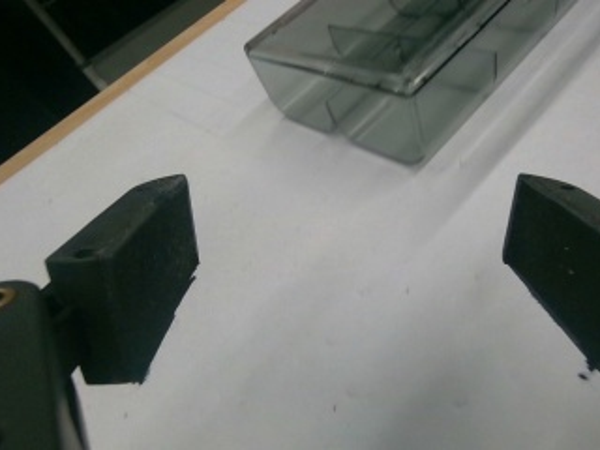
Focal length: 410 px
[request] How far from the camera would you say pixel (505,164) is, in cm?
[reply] 17.7
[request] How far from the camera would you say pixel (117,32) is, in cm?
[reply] 150.9
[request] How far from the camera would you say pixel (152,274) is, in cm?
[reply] 8.5
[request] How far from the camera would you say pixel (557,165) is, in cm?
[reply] 16.6
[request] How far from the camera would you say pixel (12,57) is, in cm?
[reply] 134.2
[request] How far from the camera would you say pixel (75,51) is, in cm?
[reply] 143.9
